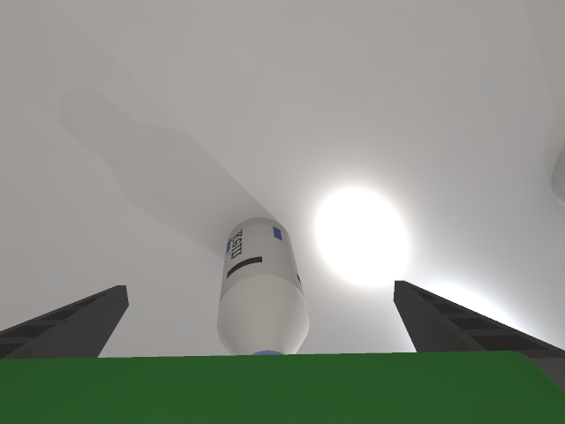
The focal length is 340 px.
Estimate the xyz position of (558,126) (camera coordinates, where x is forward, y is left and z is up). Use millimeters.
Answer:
(309, -249, 77)

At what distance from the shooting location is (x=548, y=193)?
33.6 centimetres

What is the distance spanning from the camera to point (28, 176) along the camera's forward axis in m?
0.28

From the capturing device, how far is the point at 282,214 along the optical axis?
31.9 cm

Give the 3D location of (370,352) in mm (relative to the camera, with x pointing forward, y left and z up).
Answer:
(401, -103, -164)

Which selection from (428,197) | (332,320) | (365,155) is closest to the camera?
(365,155)

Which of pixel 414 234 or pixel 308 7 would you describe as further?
pixel 414 234

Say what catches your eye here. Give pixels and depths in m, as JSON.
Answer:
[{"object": "bottle", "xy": [261, 291], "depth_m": 0.217}]

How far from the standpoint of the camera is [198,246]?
0.33m

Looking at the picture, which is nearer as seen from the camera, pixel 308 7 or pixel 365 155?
pixel 308 7

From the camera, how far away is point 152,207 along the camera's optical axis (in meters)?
0.30

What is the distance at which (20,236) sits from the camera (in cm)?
30.4

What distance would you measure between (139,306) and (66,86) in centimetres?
21.0

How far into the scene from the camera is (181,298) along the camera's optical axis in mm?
346

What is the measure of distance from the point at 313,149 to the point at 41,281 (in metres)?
0.28

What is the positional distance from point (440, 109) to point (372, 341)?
0.26 m

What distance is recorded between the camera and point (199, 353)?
0.38 meters

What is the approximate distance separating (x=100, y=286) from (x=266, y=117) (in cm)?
22.8
